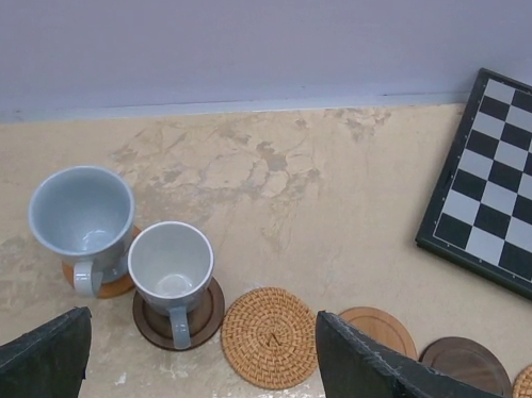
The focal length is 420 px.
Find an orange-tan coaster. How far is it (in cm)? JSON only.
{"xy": [110, 287], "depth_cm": 41.1}
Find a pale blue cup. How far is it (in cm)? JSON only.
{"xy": [82, 215], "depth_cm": 38.2}
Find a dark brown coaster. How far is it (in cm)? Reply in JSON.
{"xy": [209, 313], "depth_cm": 40.5}
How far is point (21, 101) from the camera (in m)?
0.525
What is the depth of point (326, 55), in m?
0.523
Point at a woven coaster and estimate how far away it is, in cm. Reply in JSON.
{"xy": [271, 335], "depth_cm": 39.9}
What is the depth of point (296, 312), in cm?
41.2
